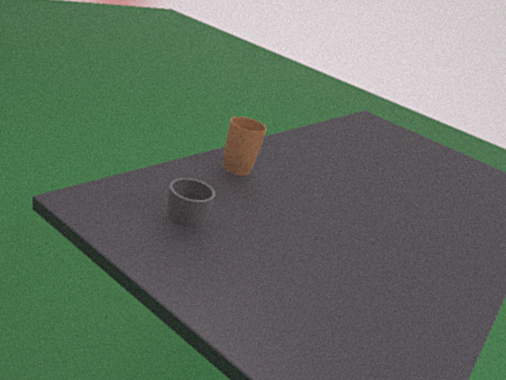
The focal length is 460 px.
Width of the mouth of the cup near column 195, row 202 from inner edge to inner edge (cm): 7
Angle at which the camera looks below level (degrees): 26
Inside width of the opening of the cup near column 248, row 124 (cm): 8
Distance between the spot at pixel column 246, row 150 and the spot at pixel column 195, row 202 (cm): 26
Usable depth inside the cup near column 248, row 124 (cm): 11
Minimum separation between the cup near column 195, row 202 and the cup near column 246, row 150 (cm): 19
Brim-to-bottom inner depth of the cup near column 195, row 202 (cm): 5
